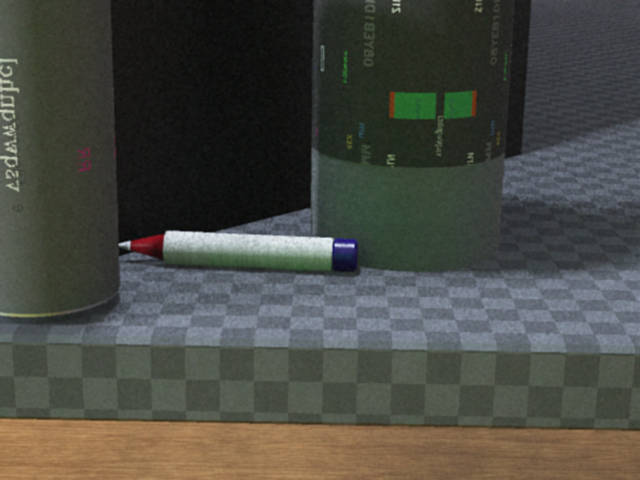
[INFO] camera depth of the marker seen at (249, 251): 45.2 cm.
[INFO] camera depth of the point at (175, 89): 47.2 cm.
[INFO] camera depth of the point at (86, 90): 38.4 cm.
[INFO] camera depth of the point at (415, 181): 44.8 cm.
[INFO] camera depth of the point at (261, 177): 51.5 cm.
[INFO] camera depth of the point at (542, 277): 45.4 cm.
